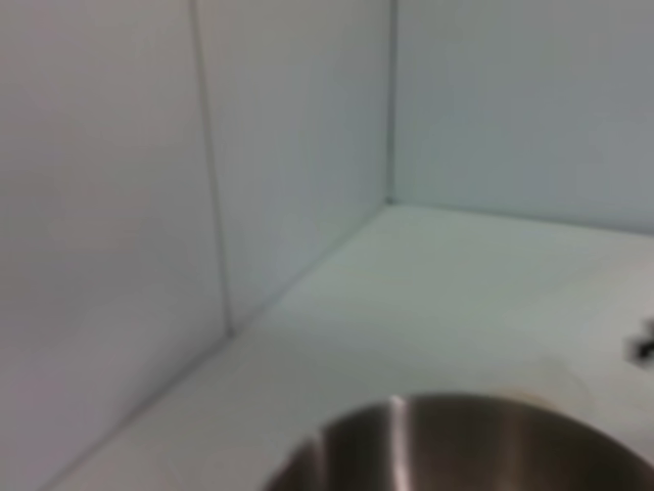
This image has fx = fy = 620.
1. Need depth of the tiled wall at (x=123, y=205) from the camera. (in centimeters)
47.1
2. Estimate how far from the lens the bowl at (x=470, y=450) is. (in centimeters)
39.9
3. Farther one, point (x=157, y=282) or point (x=522, y=39)?
point (x=522, y=39)
4. Estimate depth: the table at (x=459, y=296). (in centimeters)
66.6
